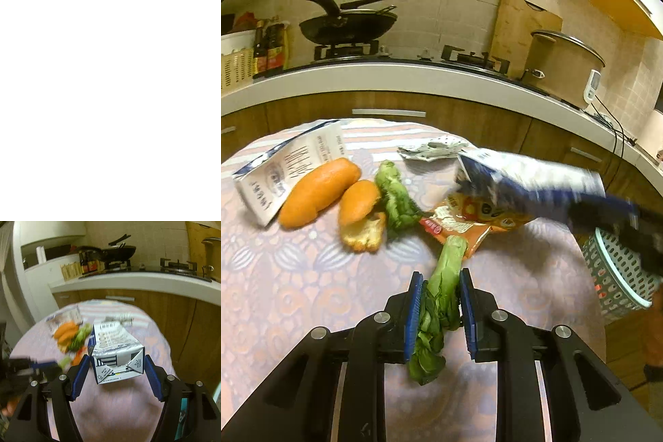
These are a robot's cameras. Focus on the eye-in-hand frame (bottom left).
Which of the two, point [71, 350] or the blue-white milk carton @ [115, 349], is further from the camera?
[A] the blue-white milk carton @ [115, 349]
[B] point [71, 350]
[B] point [71, 350]

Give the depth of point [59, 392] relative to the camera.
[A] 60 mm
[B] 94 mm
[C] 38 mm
[A] 60 mm

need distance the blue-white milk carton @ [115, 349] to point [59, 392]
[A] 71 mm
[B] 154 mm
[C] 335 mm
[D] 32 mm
[A] 71 mm

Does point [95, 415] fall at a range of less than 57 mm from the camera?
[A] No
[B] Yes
[A] No

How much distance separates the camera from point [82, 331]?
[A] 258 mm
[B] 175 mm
[A] 258 mm

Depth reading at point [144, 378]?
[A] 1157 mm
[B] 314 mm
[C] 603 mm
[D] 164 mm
[D] 164 mm

